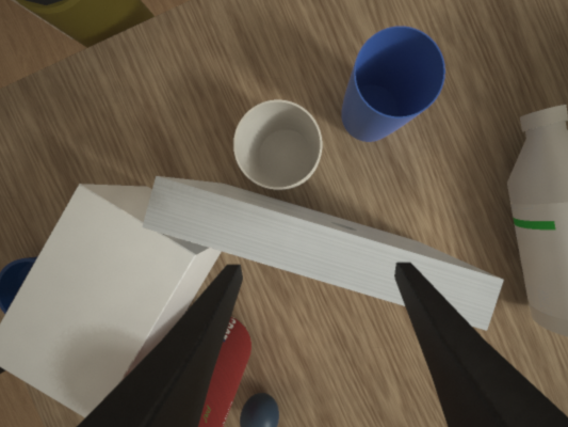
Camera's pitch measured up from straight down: 8 deg
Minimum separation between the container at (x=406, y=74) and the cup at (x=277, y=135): 3.1 centimeters
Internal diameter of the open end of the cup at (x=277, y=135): 6.4 centimeters
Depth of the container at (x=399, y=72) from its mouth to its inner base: 8.3 centimeters
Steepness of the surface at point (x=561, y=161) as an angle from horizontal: 39 deg
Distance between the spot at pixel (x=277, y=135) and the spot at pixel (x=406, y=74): 12.6 centimeters
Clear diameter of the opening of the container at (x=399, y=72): 5.8 centimeters
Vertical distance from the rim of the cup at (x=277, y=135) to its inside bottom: 5.9 centimeters
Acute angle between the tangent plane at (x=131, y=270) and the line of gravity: 90 deg
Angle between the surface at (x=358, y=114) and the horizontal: 89 deg
